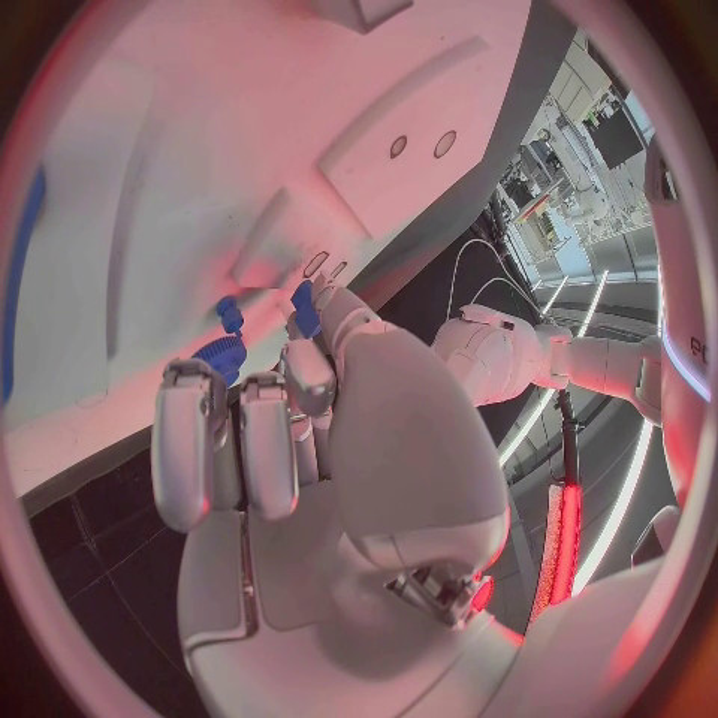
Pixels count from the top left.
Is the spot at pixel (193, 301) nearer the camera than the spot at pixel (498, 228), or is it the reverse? The spot at pixel (193, 301).
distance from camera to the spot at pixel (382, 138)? Approximately 7.7 centimeters.
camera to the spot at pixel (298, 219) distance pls Approximately 9.6 centimeters.
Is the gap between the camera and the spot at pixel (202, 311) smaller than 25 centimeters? Yes.
